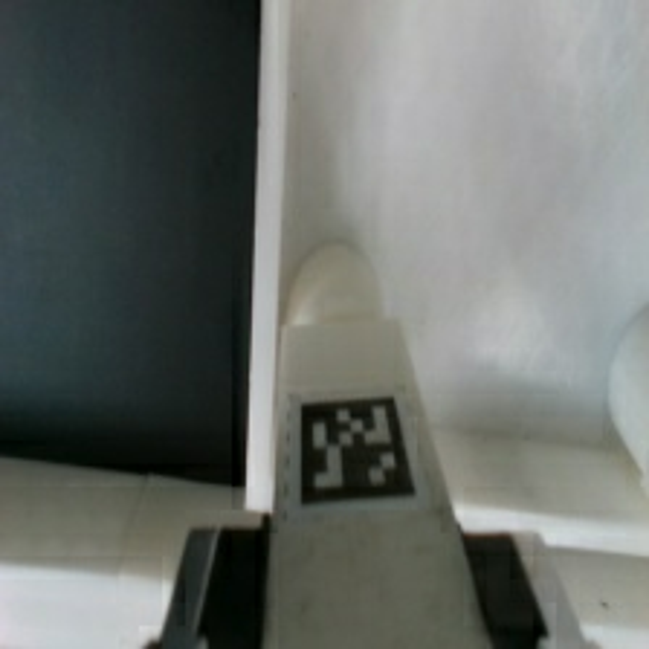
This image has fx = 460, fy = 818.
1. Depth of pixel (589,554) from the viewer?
173 millimeters.
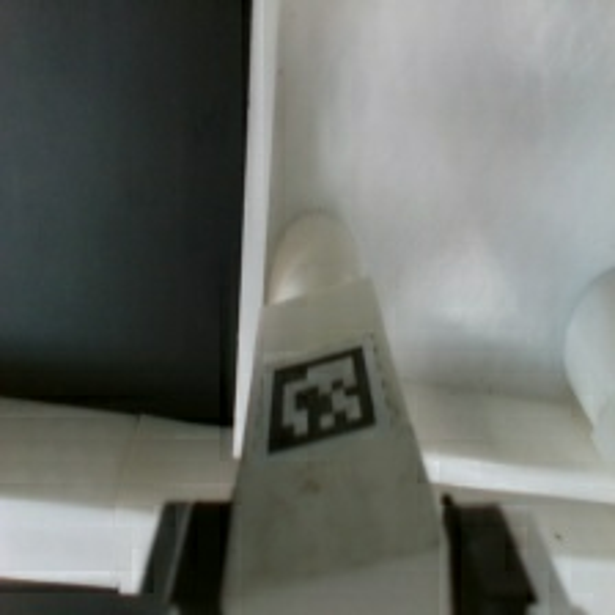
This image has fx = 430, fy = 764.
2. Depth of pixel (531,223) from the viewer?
154 millimeters.
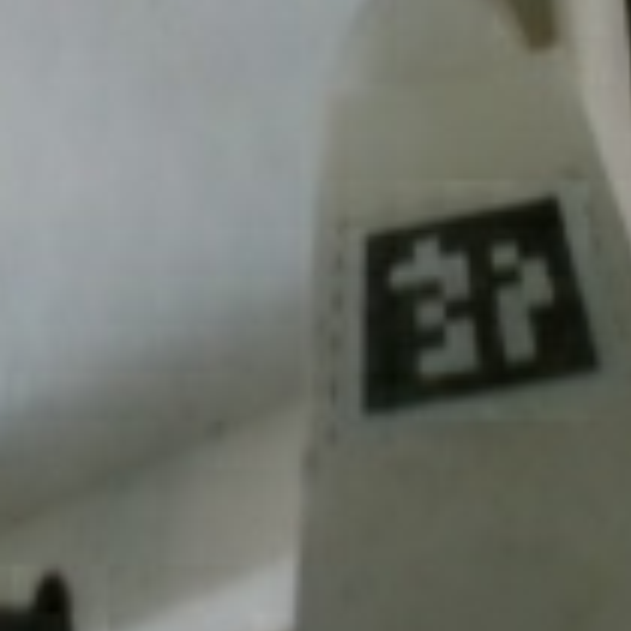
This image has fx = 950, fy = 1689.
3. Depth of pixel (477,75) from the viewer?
128 millimeters.
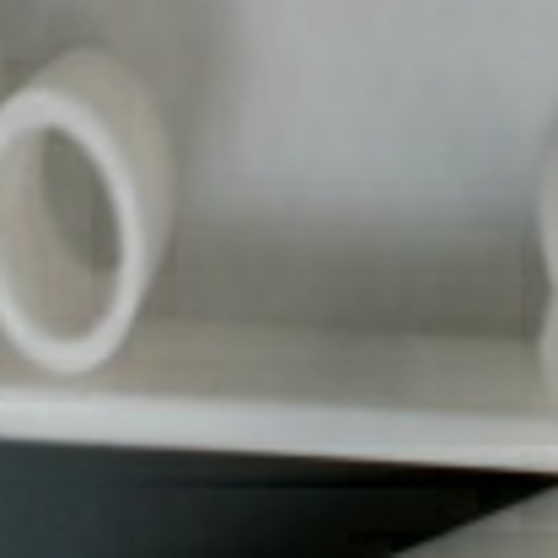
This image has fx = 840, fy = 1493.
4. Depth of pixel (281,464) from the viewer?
207 millimeters.
